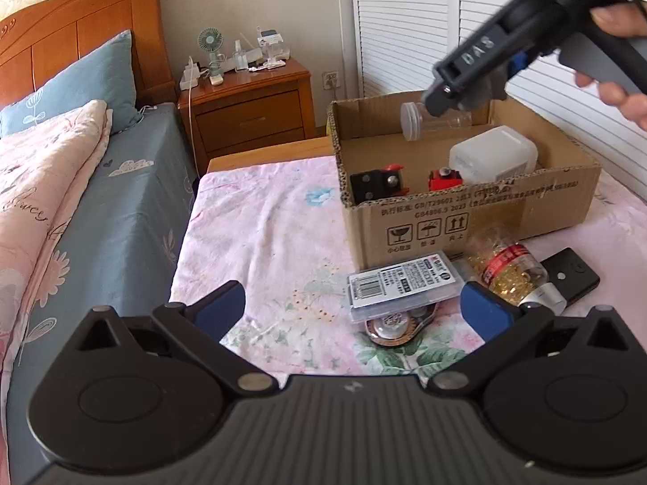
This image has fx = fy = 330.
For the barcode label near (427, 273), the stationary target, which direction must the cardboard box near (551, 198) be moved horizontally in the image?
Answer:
left
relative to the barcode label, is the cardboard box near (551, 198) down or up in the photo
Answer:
up
